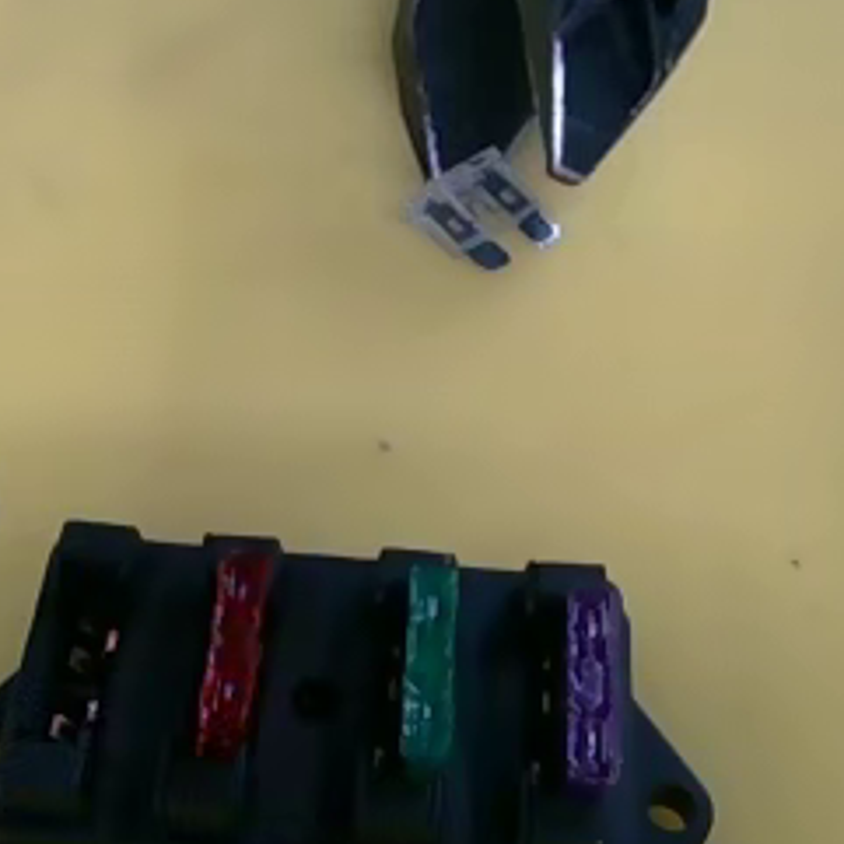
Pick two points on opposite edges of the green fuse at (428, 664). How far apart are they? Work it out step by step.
Physical span ≈ 2.0 cm
Opposite edges: (425, 772), (431, 562)
Apparent span = √((431 - 425)² + (772 - 562)²) = 210 px
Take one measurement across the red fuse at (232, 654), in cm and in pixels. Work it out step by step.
Physical span ≈ 2.0 cm
Opposite edges: (218, 759), (248, 544)
Apparent span = √((248 - 218)² + (759 - 544)²) = 217 px
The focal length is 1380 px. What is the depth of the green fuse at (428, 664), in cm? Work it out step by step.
Distance from the camera = focal length × physical span / apparent span = 1380 × 2.0 / 210 = 13.1 cm
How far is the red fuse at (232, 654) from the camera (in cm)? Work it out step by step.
Distance from the camera = focal length × physical span / apparent span = 1380 × 2.0 / 217 = 12.7 cm
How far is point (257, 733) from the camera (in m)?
0.126
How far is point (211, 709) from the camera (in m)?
0.123
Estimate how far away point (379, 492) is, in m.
0.176
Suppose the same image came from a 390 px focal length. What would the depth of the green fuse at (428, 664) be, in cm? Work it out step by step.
Distance from the camera = focal length × physical span / apparent span = 390 × 2.0 / 210 = 3.7 cm
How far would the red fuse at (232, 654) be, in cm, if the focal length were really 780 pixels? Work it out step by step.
Distance from the camera = focal length × physical span / apparent span = 780 × 2.0 / 217 = 7.2 cm
